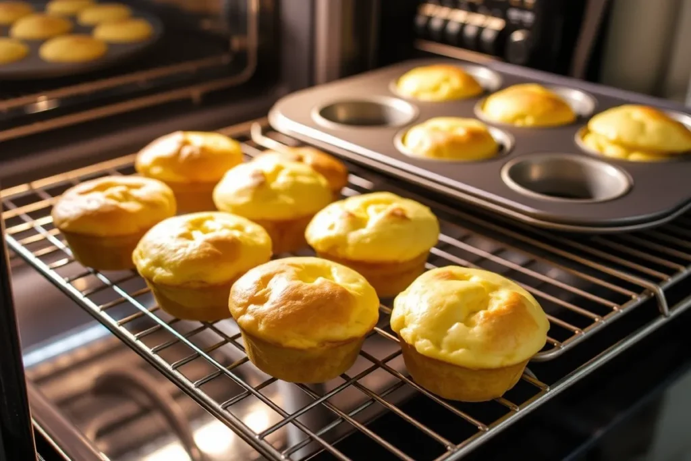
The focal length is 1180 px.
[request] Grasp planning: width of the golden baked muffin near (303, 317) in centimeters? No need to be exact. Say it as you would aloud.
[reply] seven centimetres
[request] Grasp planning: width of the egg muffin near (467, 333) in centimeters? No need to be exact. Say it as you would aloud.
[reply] seven centimetres
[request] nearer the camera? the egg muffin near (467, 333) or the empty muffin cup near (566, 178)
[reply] the egg muffin
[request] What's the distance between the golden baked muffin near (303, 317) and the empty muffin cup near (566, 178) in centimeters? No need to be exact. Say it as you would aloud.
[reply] twenty-one centimetres
